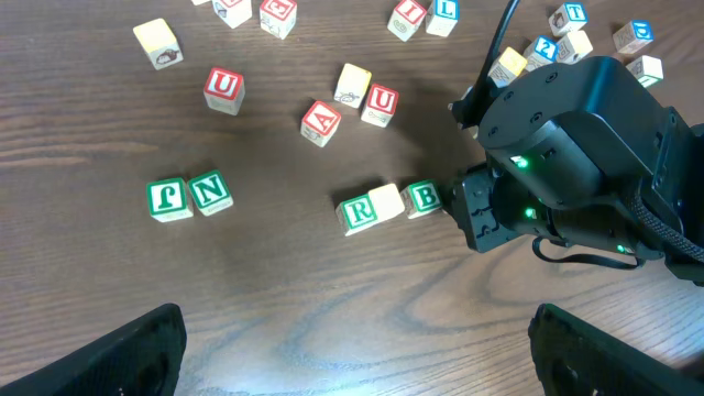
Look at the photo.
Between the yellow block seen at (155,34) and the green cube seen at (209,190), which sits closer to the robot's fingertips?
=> the green cube
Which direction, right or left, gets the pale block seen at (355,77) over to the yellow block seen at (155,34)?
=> left
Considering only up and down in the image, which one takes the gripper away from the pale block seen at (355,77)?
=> down
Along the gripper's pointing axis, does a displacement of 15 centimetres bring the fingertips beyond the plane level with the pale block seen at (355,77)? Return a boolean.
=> false
